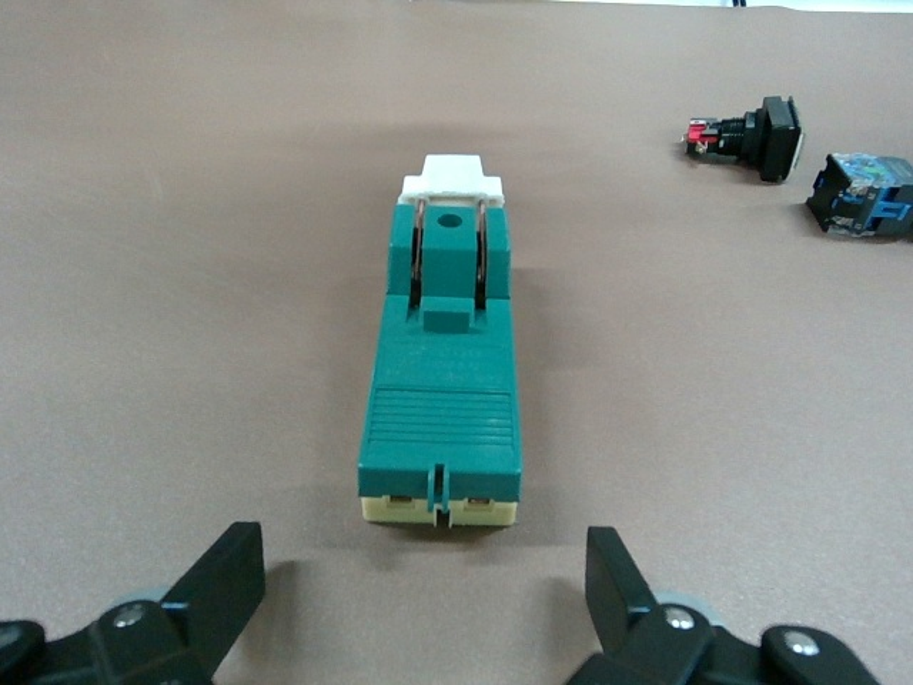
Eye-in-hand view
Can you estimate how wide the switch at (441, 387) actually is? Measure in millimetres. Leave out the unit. 43
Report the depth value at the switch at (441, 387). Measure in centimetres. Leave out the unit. 16.1
